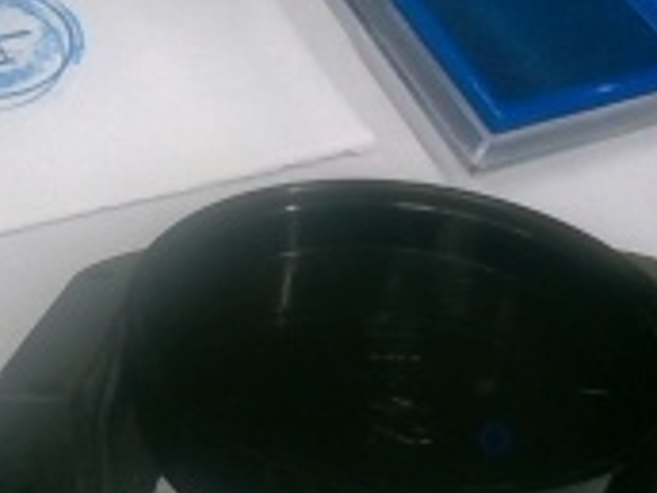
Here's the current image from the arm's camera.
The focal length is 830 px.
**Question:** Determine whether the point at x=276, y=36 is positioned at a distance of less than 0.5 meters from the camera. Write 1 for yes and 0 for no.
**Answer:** 1

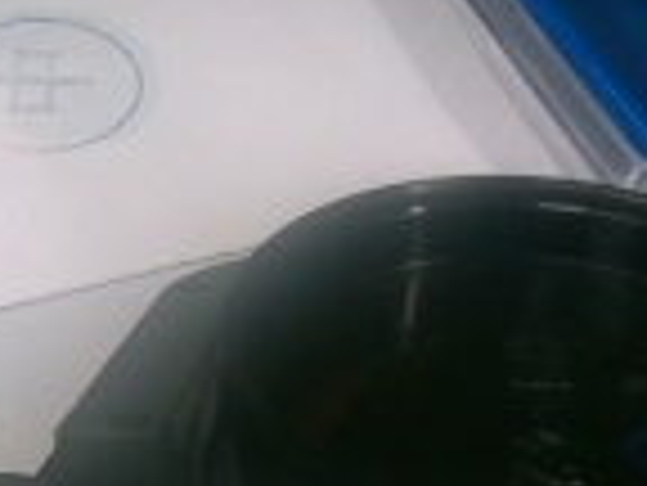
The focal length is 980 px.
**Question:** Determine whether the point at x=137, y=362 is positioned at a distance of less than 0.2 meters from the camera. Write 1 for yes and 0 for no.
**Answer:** 1

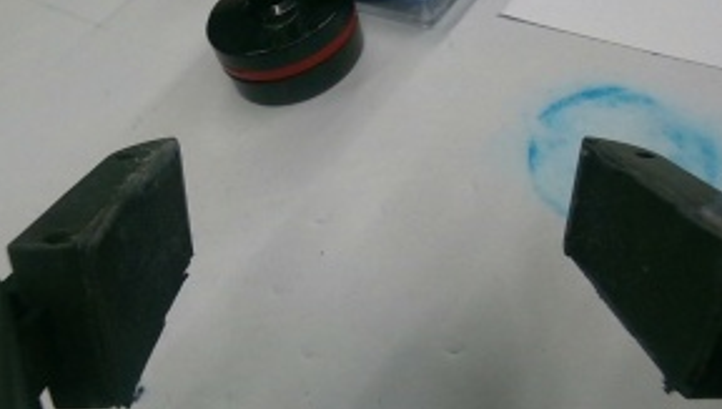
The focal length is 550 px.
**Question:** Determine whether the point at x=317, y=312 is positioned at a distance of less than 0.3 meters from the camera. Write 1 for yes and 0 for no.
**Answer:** 1

